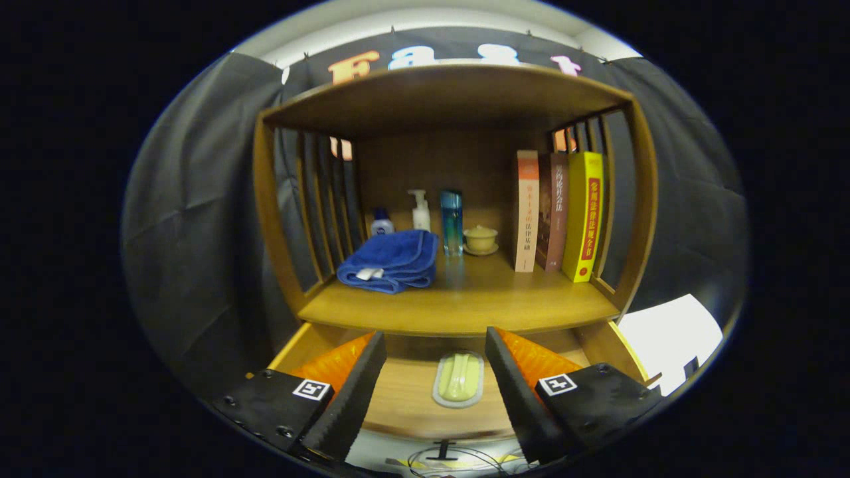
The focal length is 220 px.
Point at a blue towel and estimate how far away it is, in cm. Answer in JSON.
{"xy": [400, 253], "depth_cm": 46.5}
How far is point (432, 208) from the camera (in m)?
0.655
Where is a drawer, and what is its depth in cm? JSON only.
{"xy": [396, 407], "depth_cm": 28.0}
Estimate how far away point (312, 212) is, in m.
0.426
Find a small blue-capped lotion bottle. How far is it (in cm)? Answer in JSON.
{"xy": [449, 196], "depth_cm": 55.8}
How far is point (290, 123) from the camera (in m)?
0.287
